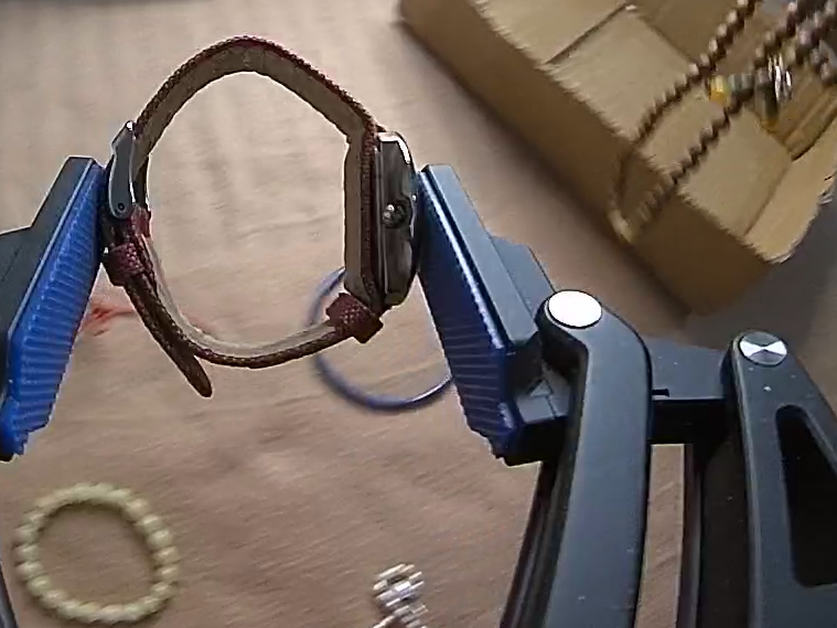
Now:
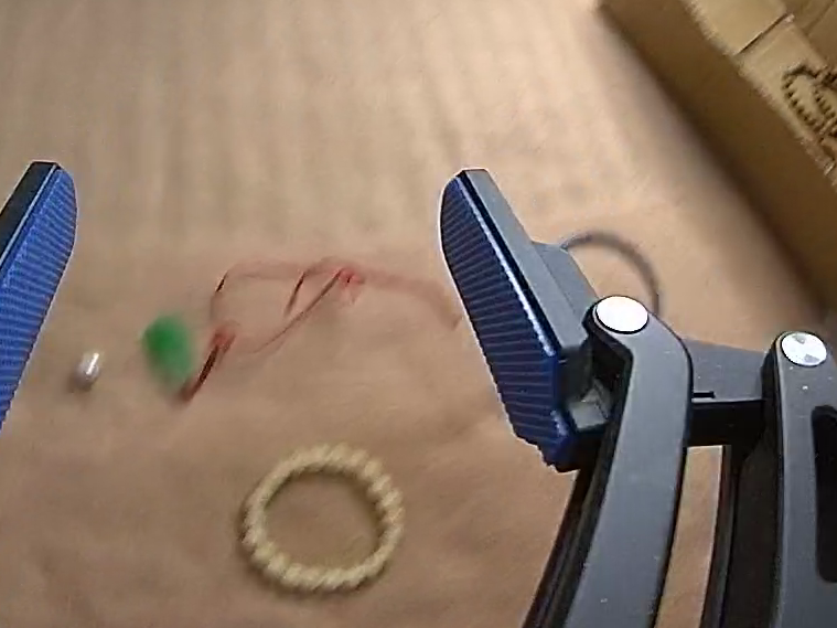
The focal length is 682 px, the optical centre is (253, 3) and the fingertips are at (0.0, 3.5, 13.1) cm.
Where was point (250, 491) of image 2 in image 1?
[19, 524]
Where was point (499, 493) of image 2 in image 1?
[280, 532]
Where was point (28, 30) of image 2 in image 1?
out of view
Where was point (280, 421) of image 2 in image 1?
[45, 455]
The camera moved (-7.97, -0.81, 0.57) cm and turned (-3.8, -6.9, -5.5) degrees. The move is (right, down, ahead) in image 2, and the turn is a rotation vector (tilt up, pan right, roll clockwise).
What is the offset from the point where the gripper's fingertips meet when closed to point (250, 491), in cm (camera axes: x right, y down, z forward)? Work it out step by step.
Same point in image 1: (19, 524)
Lens distortion: too large to triangulate
Estimated depth ≈ 20.6 cm
Right of the camera ≈ -0.1 cm
Down from the camera ≈ 18.2 cm
From the fingertips = (right, down, depth) - fingertips = (-0.1, 18.2, 20.6) - (0.0, 3.5, 13.1) = (-0.1, 14.7, 7.5) cm
Between the fingers? no
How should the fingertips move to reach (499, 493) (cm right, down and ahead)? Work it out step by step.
Same point in image 1: (280, 532)
Lens distortion: too large to triangulate
Estimated depth ≈ 20.5 cm
Right of the camera ≈ 9.7 cm
Down from the camera ≈ 19.4 cm
From the fingertips = (right, down, depth) - fingertips = (9.7, 19.4, 20.5) - (0.0, 3.5, 13.1) = (9.7, 15.9, 7.4) cm
Between the fingers? no
